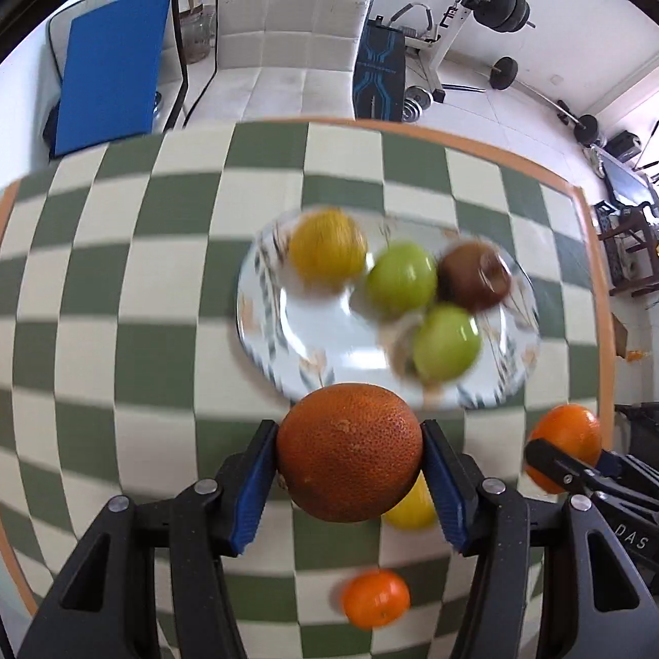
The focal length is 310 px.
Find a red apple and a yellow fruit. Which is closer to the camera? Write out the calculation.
Red apple: at (474, 277), depth ≈ 22.4 cm
Yellow fruit: at (326, 246), depth ≈ 20.3 cm
Compare the depths: 20.3 < 22.4
Closer: yellow fruit
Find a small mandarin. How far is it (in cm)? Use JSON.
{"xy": [375, 598], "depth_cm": 20.2}
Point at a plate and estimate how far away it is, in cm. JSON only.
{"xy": [314, 335], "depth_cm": 25.0}
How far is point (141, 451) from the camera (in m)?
0.216
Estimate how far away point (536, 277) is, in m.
0.318
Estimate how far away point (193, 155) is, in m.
0.249
